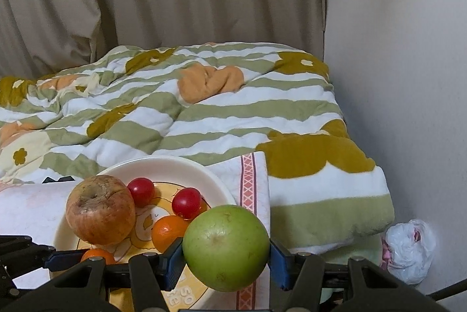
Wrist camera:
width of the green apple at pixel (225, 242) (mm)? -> around 44 millimetres
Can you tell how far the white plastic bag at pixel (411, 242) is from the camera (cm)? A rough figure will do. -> around 45 centimetres
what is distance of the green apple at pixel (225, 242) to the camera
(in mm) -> around 115 millimetres
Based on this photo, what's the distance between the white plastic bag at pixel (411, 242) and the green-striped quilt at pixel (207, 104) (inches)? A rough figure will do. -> around 27 inches
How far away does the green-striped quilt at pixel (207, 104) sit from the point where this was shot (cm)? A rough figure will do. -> around 72 centimetres
